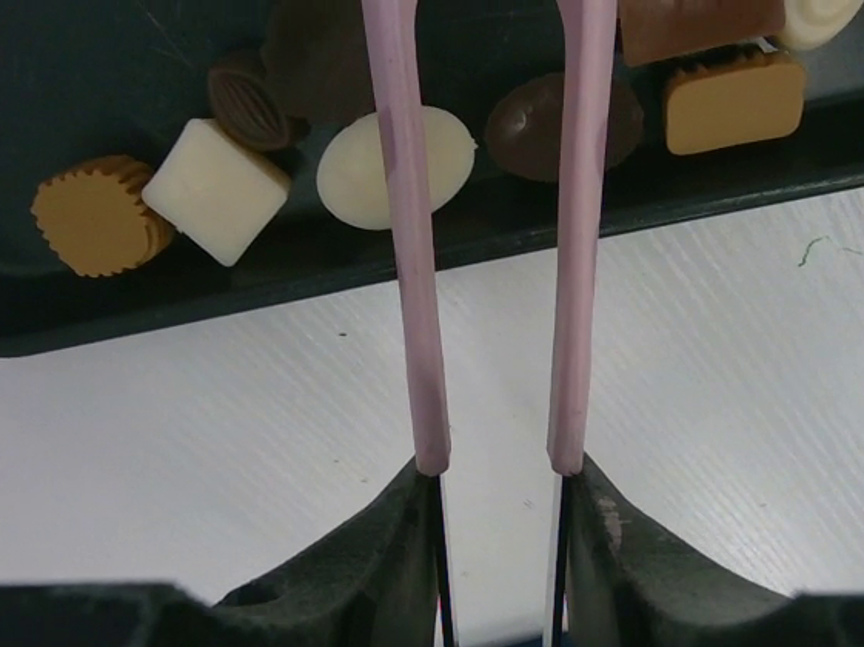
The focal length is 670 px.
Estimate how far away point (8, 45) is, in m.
0.16
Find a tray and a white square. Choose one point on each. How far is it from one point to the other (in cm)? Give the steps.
Tray: pixel (3, 88), depth ~ 16.6 cm
White square: pixel (216, 188), depth ~ 16.2 cm
Difference in the image plane ~ 6.2 cm
Depth difference = 16.6 - 16.2 = 0.4 cm
Distance = sqrt(difference in the image plane**2 + depth difference**2) = sqrt(6.2**2 + 0.4**2) = 6.2 cm
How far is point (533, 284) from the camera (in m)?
0.20
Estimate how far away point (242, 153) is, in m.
0.16
